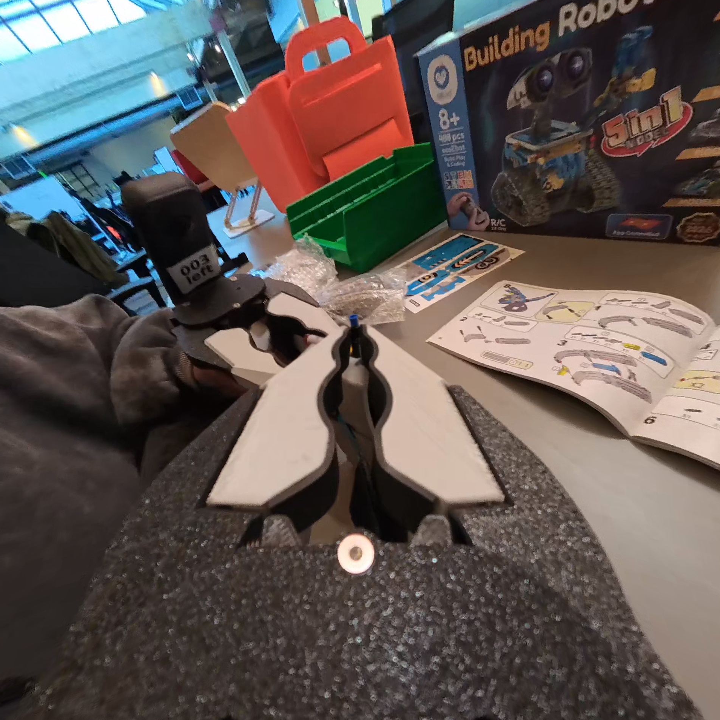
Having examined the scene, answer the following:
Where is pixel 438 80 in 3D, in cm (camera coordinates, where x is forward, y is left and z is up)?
(36.5, -9.4, 33.6)

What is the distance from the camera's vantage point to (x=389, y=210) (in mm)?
461

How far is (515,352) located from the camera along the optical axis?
0.868 feet

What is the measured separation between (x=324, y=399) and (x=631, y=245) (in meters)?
0.41

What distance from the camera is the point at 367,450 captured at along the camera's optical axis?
18.1 cm

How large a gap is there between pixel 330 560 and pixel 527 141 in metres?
0.45

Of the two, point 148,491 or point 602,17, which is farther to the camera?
point 602,17

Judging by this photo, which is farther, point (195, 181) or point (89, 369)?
point (195, 181)

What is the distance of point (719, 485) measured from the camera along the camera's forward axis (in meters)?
0.17

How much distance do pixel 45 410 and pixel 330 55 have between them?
5.11 m

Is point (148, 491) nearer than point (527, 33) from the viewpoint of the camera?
Yes

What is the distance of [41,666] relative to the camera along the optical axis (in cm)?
18.1

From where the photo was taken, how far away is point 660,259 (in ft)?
0.99

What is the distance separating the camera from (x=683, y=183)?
277 millimetres

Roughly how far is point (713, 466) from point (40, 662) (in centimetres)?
40.2

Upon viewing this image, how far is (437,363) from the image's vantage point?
29.9 cm

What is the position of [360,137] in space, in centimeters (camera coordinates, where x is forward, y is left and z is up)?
(61.7, -0.1, 45.3)

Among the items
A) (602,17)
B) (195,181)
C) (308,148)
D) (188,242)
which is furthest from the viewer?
(195,181)

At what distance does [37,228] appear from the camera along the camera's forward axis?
7.247 feet

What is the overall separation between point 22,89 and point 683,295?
24.943 ft

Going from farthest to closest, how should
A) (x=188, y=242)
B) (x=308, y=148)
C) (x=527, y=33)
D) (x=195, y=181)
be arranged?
1. (x=195, y=181)
2. (x=308, y=148)
3. (x=527, y=33)
4. (x=188, y=242)

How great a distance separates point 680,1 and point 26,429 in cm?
60.8

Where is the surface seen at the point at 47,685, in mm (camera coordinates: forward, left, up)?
(41, 43, -44)
